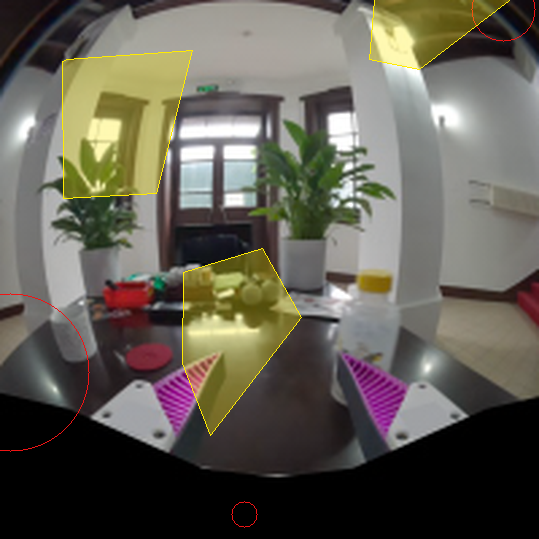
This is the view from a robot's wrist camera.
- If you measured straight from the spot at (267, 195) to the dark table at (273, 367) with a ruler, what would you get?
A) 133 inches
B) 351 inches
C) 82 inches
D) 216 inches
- A)
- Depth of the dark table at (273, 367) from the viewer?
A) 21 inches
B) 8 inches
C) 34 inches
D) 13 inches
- D)
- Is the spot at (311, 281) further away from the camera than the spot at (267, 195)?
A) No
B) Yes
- A)
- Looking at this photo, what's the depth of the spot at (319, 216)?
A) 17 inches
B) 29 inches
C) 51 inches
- B)
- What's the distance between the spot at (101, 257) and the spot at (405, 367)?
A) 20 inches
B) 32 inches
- B)
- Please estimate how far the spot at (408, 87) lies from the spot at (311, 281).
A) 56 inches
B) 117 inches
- A)
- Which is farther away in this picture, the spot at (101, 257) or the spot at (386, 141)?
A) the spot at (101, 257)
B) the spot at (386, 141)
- B)
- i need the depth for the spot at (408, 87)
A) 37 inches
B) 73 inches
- A)
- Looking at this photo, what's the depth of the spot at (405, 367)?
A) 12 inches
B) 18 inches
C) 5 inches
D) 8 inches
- A)
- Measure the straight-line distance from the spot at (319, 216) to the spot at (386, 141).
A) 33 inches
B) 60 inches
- A)
